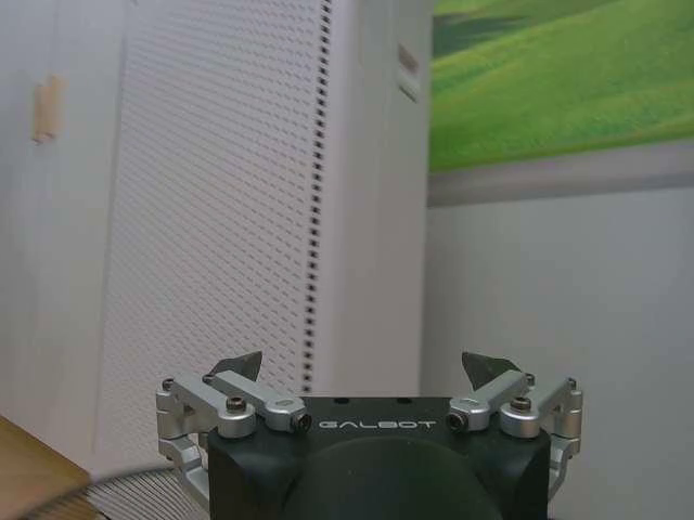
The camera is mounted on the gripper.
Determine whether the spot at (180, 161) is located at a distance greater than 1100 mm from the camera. no
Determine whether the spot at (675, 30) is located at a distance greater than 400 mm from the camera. yes
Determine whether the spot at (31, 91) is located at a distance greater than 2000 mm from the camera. no
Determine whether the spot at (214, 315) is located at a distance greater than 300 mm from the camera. yes
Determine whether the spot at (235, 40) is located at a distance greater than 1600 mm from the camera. no
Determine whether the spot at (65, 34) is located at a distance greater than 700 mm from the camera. yes
